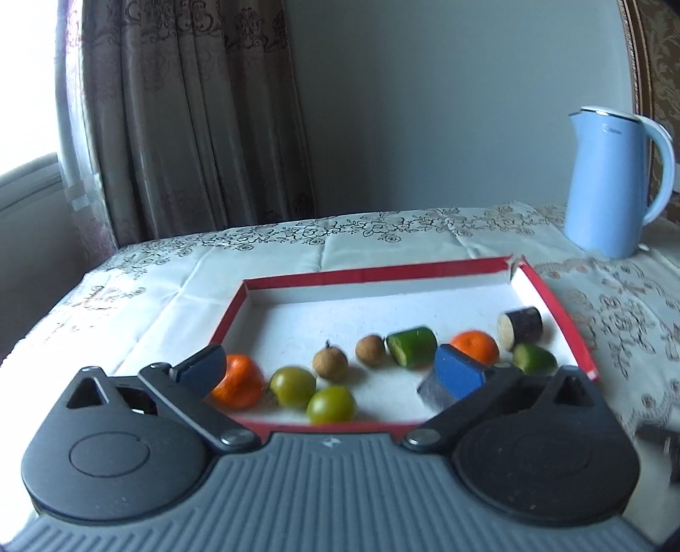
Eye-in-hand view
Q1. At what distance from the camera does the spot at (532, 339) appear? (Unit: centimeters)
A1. 23.0 cm

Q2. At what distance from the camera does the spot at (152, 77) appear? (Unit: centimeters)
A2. 62.2 cm

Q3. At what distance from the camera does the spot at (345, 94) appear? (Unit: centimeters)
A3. 107.1 cm

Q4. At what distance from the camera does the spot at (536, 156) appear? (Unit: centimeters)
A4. 85.7 cm

